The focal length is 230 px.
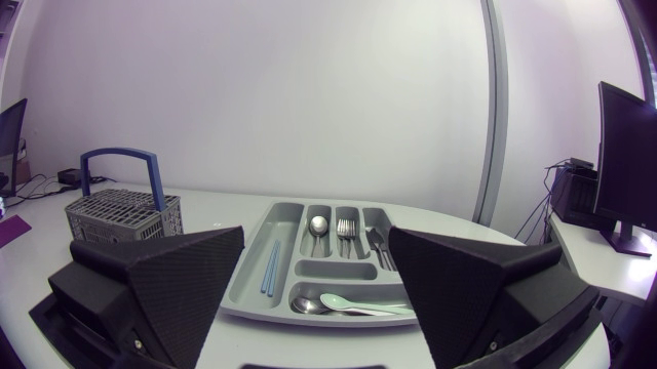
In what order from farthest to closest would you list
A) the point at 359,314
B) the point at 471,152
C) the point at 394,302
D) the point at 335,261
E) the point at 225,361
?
the point at 471,152 > the point at 335,261 > the point at 394,302 > the point at 359,314 > the point at 225,361

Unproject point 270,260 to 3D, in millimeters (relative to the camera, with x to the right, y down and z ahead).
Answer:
(-90, 163, 405)

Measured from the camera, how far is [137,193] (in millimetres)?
361

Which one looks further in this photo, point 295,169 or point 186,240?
point 295,169

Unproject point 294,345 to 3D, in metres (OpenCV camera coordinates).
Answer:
(-0.030, 0.209, 0.224)

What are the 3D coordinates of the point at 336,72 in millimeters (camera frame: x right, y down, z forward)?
(57, -335, 726)

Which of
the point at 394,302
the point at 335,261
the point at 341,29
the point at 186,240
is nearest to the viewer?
the point at 186,240

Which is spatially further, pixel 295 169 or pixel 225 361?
pixel 295 169

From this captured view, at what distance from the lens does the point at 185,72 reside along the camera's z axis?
2.307ft

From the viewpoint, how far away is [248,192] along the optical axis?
2.651 feet

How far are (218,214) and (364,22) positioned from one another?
787 mm

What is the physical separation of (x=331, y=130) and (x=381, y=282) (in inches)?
21.93

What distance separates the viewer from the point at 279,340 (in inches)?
9.04

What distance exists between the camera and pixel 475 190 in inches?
32.71

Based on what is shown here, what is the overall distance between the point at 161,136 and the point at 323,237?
0.72 m

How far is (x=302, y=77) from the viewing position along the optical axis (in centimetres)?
72.7

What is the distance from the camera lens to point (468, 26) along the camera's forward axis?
2.227 ft

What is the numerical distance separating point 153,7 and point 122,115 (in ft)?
1.63

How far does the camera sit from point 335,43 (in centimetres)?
70.3

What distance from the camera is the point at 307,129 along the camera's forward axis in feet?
2.52

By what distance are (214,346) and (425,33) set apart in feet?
3.36

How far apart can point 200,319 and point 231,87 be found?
0.79 meters

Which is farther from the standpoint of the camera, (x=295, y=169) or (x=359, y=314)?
(x=295, y=169)
